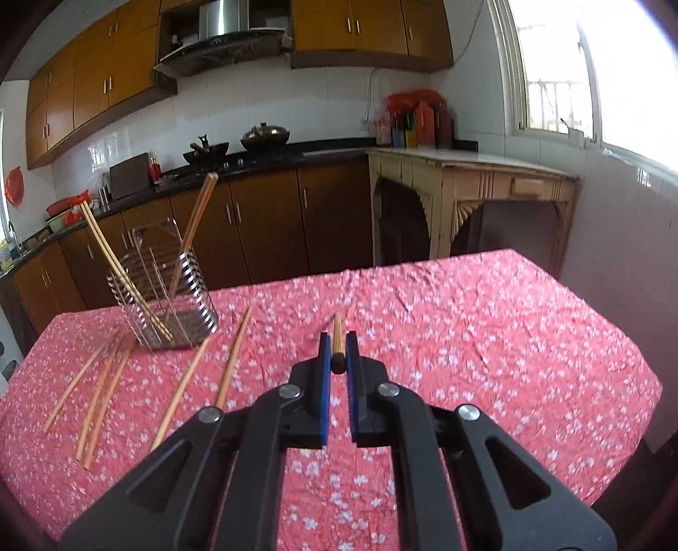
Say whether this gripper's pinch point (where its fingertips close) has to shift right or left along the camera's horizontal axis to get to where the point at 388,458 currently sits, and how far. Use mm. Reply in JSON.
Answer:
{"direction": "right", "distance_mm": 43}

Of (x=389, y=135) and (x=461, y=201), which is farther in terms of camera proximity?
(x=389, y=135)

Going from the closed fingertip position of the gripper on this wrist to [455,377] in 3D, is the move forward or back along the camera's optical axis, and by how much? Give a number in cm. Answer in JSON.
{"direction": "forward", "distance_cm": 12.5}

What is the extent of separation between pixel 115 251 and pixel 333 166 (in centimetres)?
148.2

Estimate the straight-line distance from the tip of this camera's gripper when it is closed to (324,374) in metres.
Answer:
0.04

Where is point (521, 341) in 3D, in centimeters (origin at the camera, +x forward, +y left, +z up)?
(28.2, -24.8, -8.8)

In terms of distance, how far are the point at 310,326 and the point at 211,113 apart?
1876 mm

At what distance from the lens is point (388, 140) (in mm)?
1701

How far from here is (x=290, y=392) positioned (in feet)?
0.25

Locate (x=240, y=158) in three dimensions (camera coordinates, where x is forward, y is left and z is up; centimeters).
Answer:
(149.1, 63.4, 76.7)

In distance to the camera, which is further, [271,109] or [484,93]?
[271,109]

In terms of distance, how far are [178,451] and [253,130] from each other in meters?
1.64

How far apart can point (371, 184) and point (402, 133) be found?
661 millimetres

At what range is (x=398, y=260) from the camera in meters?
1.17

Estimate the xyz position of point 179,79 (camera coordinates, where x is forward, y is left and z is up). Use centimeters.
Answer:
(123.8, 117.4, 146.7)

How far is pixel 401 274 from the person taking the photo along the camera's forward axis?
0.46 m

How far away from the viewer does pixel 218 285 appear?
1.52 metres

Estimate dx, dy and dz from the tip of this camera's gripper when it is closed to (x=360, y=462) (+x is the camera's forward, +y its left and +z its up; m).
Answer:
(0.054, -0.018, -0.124)

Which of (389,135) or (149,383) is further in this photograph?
(389,135)

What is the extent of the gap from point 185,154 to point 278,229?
787 mm

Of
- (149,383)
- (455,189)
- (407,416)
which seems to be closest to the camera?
(407,416)

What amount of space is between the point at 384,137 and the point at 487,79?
2.925 feet

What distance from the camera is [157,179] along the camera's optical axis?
148.4 centimetres

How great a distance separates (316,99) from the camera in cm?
156.9

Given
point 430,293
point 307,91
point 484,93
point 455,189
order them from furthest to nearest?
point 307,91 > point 484,93 > point 455,189 > point 430,293

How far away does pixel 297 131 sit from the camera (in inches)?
65.42

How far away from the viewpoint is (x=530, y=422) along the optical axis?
0.589ft
